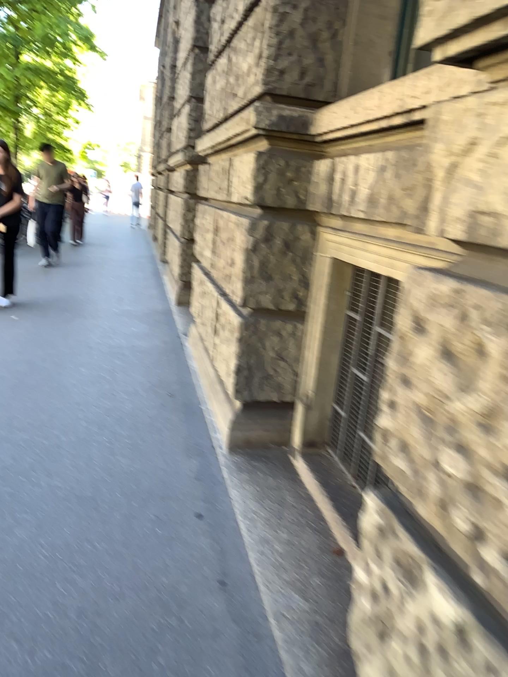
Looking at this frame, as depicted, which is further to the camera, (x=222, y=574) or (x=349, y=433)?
(x=349, y=433)

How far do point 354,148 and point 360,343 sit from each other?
0.88 meters

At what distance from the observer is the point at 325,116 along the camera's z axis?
235cm

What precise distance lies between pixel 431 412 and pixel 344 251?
1.56 meters

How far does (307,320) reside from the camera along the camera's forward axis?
2.91 m

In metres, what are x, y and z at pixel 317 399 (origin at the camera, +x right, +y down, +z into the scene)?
(0.33, 0.33, 3.01)

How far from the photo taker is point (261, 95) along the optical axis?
8.86 ft

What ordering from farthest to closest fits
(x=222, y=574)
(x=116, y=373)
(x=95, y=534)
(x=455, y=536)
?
(x=116, y=373)
(x=95, y=534)
(x=222, y=574)
(x=455, y=536)

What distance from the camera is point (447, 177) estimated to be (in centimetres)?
102

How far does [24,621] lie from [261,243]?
1868 millimetres

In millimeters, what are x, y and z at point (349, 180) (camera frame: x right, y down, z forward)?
(387, -644, 2320)

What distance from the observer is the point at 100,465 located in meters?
2.83

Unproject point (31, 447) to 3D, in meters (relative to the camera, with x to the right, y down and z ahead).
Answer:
(-1.17, 0.58, 2.95)

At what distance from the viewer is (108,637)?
175 cm

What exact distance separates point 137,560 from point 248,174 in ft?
6.49

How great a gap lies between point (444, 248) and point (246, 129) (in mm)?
1891

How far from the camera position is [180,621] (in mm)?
1848

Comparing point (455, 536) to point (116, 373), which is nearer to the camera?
point (455, 536)

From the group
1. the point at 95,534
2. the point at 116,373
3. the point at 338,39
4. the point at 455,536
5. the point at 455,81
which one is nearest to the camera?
the point at 455,536

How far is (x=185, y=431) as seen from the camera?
131 inches

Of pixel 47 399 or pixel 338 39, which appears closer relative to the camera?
pixel 338 39

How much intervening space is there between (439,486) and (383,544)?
0.89 ft

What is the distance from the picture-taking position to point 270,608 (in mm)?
1930
